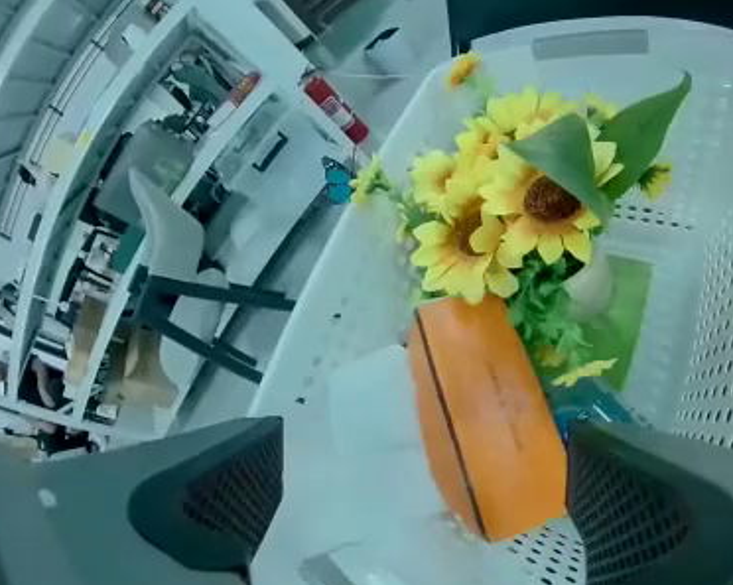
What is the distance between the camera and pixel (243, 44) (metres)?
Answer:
1.092
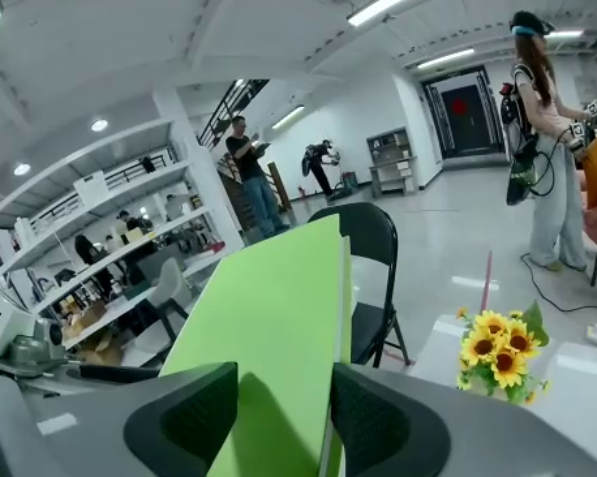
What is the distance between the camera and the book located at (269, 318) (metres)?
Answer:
0.110
